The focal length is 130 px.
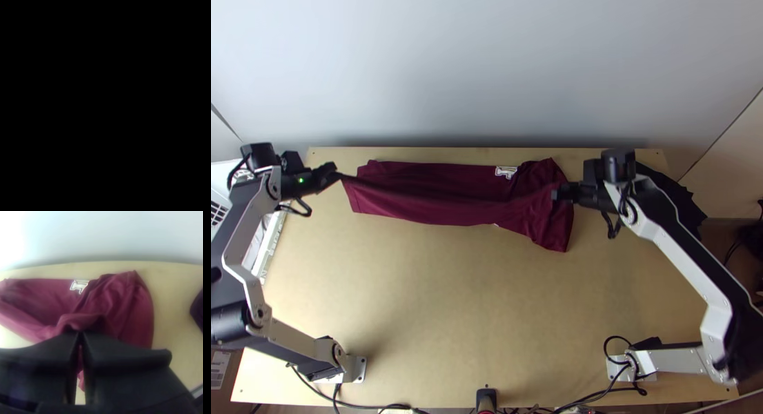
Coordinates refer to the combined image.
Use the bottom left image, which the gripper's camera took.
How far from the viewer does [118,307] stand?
307mm

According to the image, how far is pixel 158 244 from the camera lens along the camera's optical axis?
402 mm

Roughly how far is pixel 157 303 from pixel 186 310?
0.08m

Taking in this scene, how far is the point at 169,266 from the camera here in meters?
0.34

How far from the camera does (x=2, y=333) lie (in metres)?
0.37

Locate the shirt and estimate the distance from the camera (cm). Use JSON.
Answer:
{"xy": [127, 308], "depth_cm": 30.1}

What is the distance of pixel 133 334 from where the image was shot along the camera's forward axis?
28.0cm

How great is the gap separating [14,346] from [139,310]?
0.38 meters

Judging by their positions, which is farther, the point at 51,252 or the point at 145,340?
the point at 51,252

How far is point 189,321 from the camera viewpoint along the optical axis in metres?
0.26

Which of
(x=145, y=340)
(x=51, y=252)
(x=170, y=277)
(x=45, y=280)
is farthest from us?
(x=51, y=252)

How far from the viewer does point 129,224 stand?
35.6 centimetres

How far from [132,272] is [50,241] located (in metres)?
0.40

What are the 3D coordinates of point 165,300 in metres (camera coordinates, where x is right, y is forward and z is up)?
(0.163, 0.300, 0.026)

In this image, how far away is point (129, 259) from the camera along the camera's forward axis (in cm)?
50.7

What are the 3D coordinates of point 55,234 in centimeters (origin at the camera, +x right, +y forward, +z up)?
(-18.1, 43.9, 32.2)

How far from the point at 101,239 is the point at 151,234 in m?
0.19

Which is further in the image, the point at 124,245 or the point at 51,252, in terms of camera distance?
the point at 51,252
